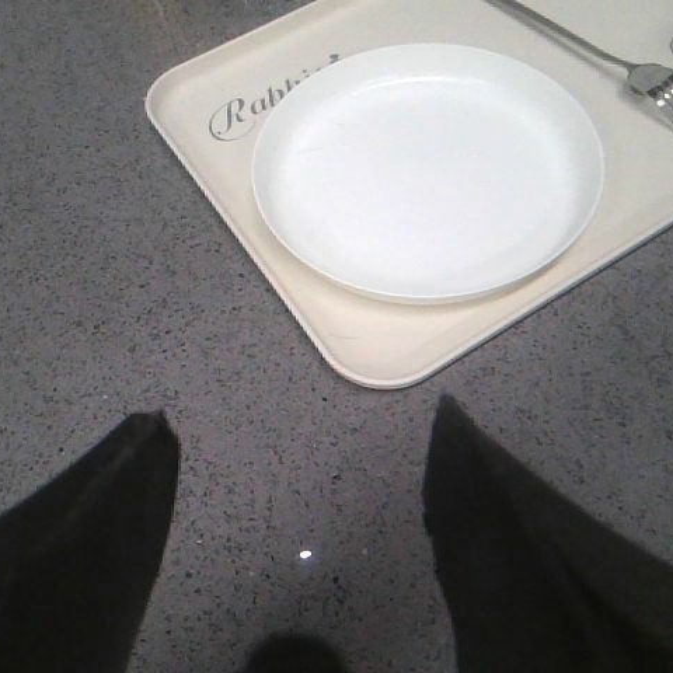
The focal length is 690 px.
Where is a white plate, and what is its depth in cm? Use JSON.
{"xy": [426, 174], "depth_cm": 38.3}
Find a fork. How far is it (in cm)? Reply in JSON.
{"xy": [654, 80], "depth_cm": 39.9}
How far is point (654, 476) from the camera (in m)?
0.284
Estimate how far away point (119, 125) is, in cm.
43.8
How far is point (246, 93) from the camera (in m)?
0.438
